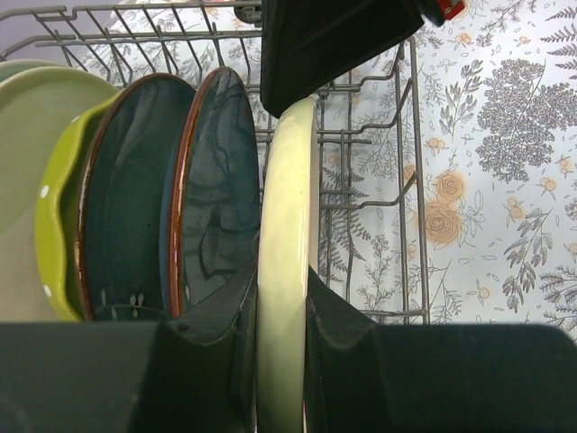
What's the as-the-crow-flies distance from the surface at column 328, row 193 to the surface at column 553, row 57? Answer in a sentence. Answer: The distance separating the surface at column 328, row 193 and the surface at column 553, row 57 is roughly 0.304 meters.
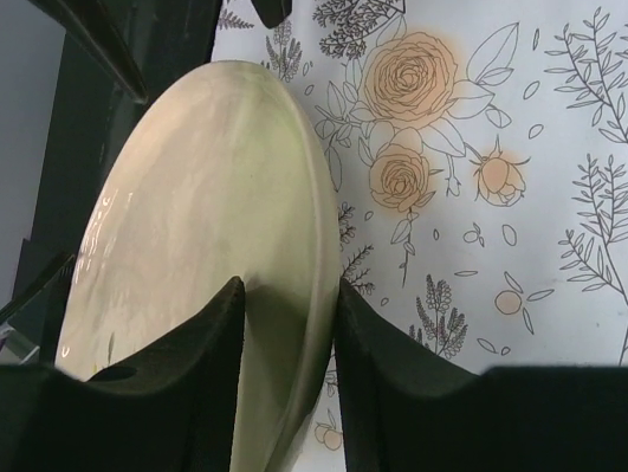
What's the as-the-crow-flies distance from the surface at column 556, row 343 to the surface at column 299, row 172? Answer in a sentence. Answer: The distance separating the surface at column 556, row 343 and the surface at column 299, row 172 is roughly 0.114 meters.
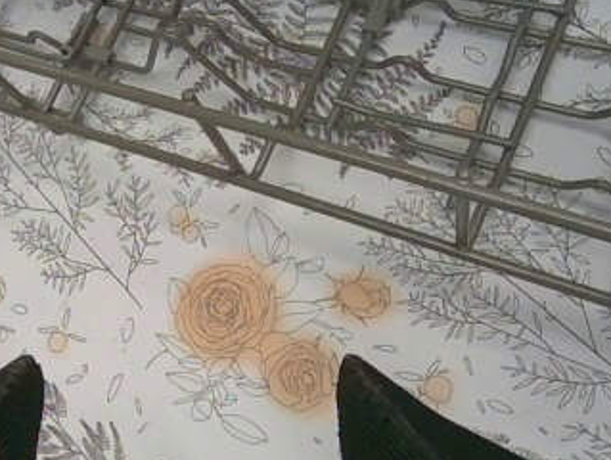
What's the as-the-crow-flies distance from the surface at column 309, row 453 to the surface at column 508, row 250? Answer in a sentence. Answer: The distance separating the surface at column 309, row 453 and the surface at column 508, row 250 is roughly 0.107 meters.
